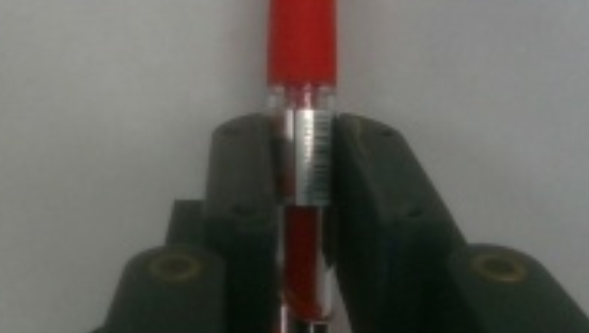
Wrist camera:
**Question:** Tell me if the red pen at column 300, row 4 is nearer to the camera than 8 in.
**Answer:** yes

**Question:** Estimate the camera's range to the surface at column 42, row 82. Answer in inches.
**Answer:** ~4.6 in

**Question:** How far from the camera would you say the surface at column 163, row 128 is (inches)?
**Answer:** ~4.7 in

